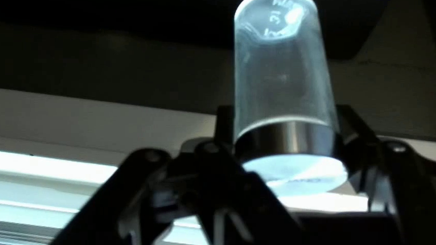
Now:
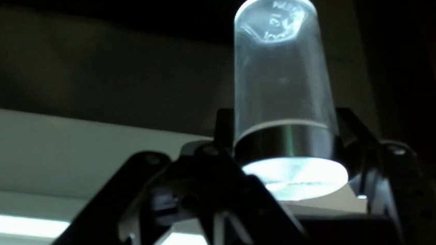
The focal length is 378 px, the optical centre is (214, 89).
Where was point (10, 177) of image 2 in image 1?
hidden
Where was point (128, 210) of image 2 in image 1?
on the gripper
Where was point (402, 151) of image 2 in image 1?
on the gripper
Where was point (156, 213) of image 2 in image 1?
on the gripper
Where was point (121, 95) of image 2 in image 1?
hidden
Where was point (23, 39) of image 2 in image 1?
[182, 65]
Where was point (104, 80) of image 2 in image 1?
hidden
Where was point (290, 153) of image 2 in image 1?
moved
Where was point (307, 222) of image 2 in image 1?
on the gripper
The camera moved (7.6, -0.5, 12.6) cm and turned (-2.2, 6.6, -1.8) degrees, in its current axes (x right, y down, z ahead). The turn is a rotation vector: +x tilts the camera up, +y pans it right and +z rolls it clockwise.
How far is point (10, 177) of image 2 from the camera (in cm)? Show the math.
Same point in image 1: hidden, so can't triangulate
Depth by eye ≈ 24.2 cm
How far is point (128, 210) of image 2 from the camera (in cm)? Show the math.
Same point in image 1: it moves with the camera, so can't triangulate
Depth by eye ≈ 9.4 cm
